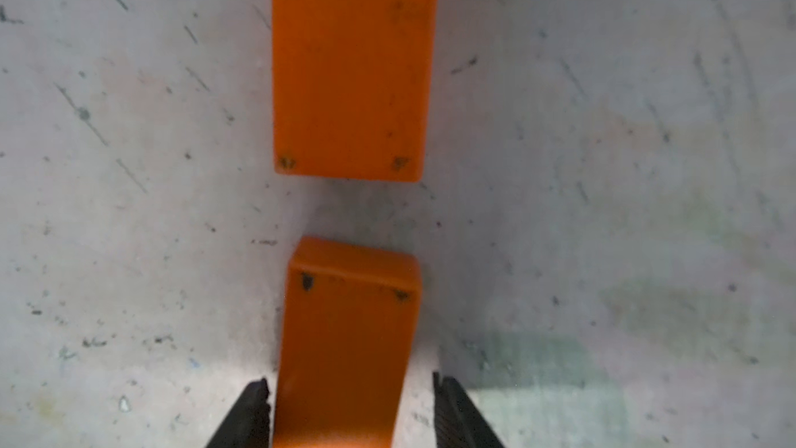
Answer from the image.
Prompt: Compute the distance between the fingertips and the orange block located at (x=316, y=408).
Response: 1.6 centimetres

